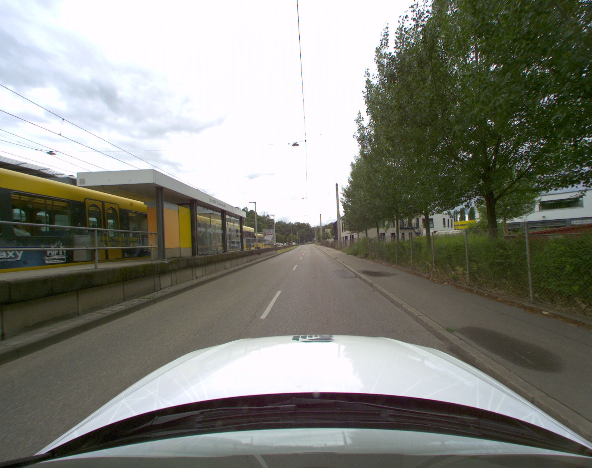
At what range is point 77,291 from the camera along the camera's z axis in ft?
17.2

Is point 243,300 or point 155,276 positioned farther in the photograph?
point 155,276

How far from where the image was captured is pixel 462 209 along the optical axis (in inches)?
356

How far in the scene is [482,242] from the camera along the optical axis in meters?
6.19

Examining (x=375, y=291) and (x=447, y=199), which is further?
(x=447, y=199)

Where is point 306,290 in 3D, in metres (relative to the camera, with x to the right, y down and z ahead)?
(0.34, 1.73, 7.68)

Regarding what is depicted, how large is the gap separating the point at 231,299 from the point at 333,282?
407 cm

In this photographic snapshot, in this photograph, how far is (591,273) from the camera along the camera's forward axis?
3856 mm

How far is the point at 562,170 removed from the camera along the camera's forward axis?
3970 mm

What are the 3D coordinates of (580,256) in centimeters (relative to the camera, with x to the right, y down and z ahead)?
(470, 36, 389)

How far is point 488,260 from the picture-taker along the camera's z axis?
619 centimetres

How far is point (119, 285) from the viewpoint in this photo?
634 cm

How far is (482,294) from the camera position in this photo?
5.75 metres

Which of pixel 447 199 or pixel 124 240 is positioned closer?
pixel 447 199

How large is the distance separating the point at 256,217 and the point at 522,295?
19.7 meters

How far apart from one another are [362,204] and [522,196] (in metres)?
10.9

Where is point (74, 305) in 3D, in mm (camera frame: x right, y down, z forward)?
(-4350, 1402, 5195)

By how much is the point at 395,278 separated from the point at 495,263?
3407 millimetres

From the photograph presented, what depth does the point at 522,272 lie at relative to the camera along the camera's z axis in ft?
16.7

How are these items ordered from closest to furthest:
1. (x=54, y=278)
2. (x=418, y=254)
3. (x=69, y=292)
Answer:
1. (x=54, y=278)
2. (x=69, y=292)
3. (x=418, y=254)

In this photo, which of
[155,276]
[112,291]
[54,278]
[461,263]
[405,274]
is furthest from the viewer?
[405,274]

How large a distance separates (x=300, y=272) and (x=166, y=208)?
22.0 feet

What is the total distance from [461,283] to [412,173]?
4587 millimetres
